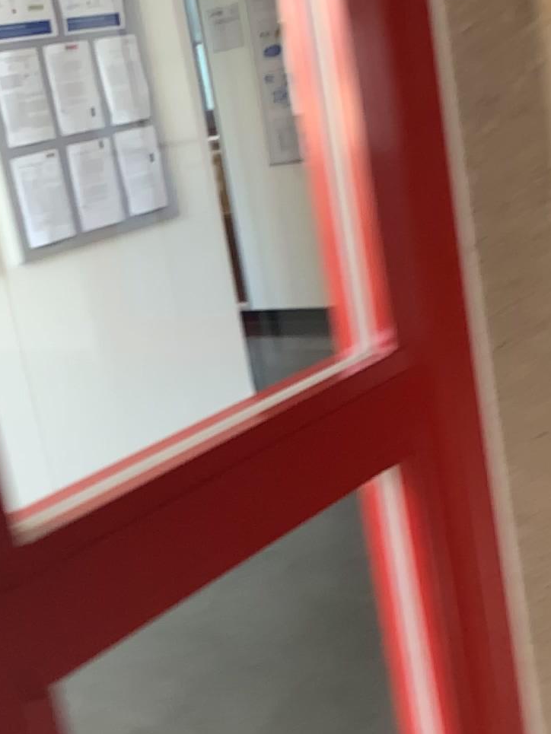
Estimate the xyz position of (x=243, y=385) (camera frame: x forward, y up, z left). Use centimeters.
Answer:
(500, -8, 14)

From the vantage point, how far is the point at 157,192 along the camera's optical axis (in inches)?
181

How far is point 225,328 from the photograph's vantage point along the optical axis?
499cm

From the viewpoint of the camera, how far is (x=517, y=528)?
3.71 ft

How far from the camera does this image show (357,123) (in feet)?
3.15

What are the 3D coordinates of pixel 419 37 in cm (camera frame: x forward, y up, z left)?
(101, 27, -12)

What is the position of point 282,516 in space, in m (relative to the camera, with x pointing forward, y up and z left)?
(0.86, -0.11, -0.01)

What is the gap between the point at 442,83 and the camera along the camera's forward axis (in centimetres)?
105

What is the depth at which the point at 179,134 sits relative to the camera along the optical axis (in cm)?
471

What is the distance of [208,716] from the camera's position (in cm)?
264

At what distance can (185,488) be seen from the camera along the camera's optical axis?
2.61 feet

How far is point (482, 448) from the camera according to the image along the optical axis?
3.64 ft
